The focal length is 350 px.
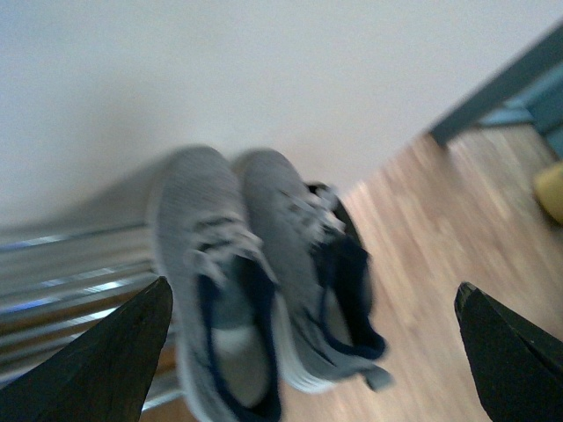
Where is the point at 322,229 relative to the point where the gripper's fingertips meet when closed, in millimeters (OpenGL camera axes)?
(28, 9, -213)

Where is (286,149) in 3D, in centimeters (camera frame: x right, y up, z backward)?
(0.7, 7.6, -39.8)

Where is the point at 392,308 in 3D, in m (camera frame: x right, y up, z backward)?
(0.296, -0.242, -0.923)

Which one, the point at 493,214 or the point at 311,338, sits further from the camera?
the point at 493,214

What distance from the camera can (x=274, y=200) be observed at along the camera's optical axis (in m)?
0.342

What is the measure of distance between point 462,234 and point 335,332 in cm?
101.9

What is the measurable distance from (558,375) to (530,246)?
1.477 m

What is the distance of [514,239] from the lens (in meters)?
1.247

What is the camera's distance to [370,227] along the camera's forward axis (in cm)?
101.0

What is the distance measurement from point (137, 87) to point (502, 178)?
152.0cm

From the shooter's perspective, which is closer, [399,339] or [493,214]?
[399,339]

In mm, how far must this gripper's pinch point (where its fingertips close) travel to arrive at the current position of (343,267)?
216

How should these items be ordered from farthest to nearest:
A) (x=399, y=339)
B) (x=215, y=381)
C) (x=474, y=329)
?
(x=399, y=339) > (x=215, y=381) > (x=474, y=329)

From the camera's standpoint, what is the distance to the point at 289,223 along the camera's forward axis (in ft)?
1.069

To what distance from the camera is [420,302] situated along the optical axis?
96.7 centimetres

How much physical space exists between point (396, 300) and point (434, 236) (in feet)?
0.936

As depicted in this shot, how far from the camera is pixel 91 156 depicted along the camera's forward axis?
0.289 meters

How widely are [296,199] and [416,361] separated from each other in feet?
2.455

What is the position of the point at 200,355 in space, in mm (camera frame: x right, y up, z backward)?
(-56, -97, -244)

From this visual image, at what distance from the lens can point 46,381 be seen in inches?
2.44

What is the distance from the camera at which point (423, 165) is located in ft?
4.048

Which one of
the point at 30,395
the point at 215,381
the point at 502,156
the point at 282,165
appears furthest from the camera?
the point at 502,156

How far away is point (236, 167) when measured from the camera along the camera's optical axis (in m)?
0.397

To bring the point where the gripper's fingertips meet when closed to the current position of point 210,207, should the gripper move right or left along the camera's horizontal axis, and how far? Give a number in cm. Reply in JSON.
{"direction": "left", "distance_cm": 6.6}

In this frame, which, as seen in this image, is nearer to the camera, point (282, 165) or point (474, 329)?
point (474, 329)

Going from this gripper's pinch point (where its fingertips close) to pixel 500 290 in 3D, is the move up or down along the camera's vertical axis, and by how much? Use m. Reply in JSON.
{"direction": "down", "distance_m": 0.215}
